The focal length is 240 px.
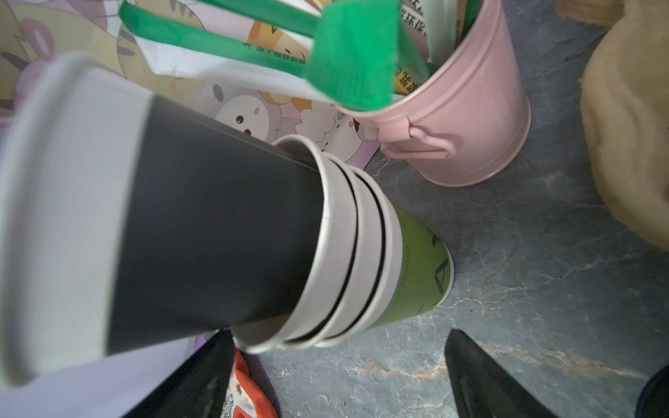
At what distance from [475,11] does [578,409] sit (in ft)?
0.624

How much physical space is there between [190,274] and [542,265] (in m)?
0.189

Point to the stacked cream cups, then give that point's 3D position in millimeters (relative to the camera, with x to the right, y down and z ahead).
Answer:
(342, 258), at (3, 15, 83)

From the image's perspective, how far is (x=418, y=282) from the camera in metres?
0.130

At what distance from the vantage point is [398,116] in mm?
120

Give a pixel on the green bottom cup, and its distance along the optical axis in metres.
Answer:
(421,265), 0.130 metres

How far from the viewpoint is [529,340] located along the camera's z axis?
14.7 centimetres

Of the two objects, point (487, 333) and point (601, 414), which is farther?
point (487, 333)

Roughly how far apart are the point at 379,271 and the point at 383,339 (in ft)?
0.458

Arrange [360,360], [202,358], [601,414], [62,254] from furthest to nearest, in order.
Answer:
[360,360] > [601,414] > [202,358] > [62,254]

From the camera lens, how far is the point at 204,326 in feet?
0.250

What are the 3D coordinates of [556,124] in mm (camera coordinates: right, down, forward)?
(149, -53, 161)

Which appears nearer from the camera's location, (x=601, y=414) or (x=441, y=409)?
(x=601, y=414)

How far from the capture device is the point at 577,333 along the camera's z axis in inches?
5.29

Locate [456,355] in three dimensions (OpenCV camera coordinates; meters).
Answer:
(0.044, 0.049, 0.088)

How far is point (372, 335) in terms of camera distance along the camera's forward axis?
0.219 meters

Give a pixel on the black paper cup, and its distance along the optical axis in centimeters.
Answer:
[212, 227], 6.7 centimeters

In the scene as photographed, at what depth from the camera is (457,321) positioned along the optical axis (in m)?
0.176

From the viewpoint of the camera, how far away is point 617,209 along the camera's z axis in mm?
99

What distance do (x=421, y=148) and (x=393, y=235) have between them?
0.192 ft
